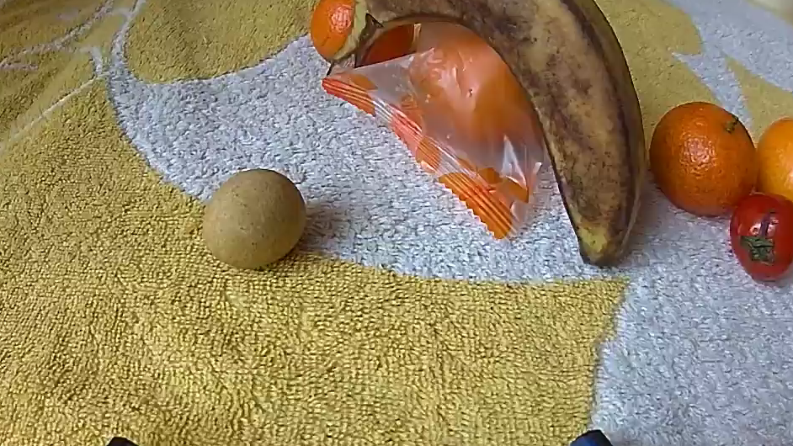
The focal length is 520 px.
can you tell me if the small red tomato at (765,225) is down or up from the orange snack packet in the picture?
Down
Looking at this image, is the tan round fruit at (256,214) placed to the right or the left of the orange snack packet?
Left
In this image, would the orange snack packet be right or left of the small red tomato at (765,225)?
Left
In terms of width, is the tan round fruit at (256,214) larger than 70 millimetres? Write 1 for yes and 0 for no.
0
To bring the orange snack packet over to the tan round fruit at (256,214), does the robot need to move it down or up in the image?
Down
